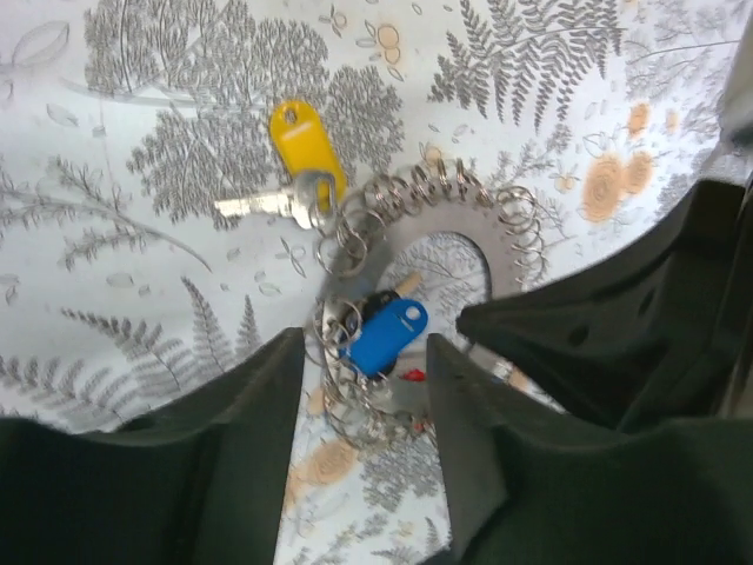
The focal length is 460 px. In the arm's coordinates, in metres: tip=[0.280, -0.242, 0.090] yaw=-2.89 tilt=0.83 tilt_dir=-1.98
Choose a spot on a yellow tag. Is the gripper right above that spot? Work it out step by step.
Yellow tag: pixel (297, 130)
Spot straight below the gripper: (275, 292)
Offset right in the image ≈ 0.011 m
Offset up in the image ≈ 0.070 m
Image right, in the arm's axes = (cos(yaw), sin(yaw)) = (cos(-2.89), sin(-2.89)) = (-0.969, -0.249)
Image up, in the arm's axes = (-sin(yaw), cos(yaw)) = (0.249, -0.969)
Move = offset right × image right + offset up × image up = 0.011 × (-0.969, -0.249) + 0.070 × (0.249, -0.969) = (0.007, -0.071) m
New position = tip + move = (0.280, -0.242) + (0.007, -0.071) = (0.287, -0.313) m
Distance to move = √(0.007² + (-0.071)²) = 0.071 m
Lined up (within 0.02 m)? 0.071 ≥ 0.02, so no
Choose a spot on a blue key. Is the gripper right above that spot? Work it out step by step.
Blue key: pixel (401, 323)
Spot straight below the gripper: (275, 292)
Offset right in the image ≈ 0.052 m
Offset up in the image ≈ -0.016 m
Image right, in the arm's axes = (cos(yaw), sin(yaw)) = (cos(-2.89), sin(-2.89)) = (-0.969, -0.249)
Image up, in the arm's axes = (-sin(yaw), cos(yaw)) = (0.249, -0.969)
Move = offset right × image right + offset up × image up = 0.052 × (-0.969, -0.249) + (-0.016) × (0.249, -0.969) = (-0.054, 0.003) m
New position = tip + move = (0.280, -0.242) + (-0.054, 0.003) = (0.226, -0.239) m
Distance to move = √((-0.054)² + 0.003²) = 0.054 m
Lined up (within 0.02 m)? 0.054 ≥ 0.02, so no
